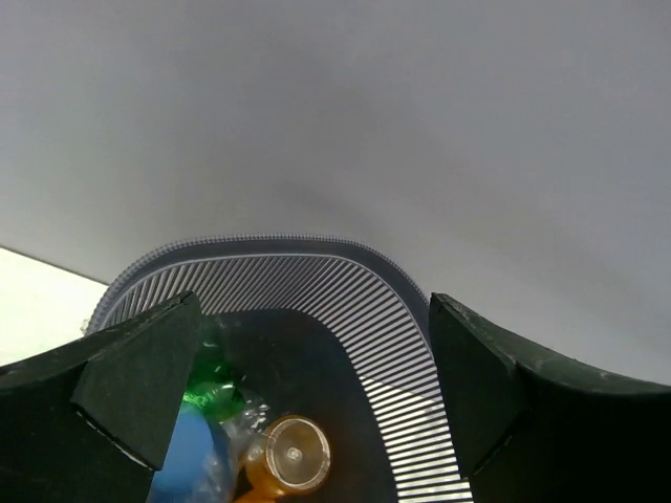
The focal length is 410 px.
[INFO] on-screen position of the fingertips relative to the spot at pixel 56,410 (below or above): above
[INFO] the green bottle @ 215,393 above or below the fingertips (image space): below
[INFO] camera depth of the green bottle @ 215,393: 0.42 meters
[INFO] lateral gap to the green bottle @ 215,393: left: 0.11 meters
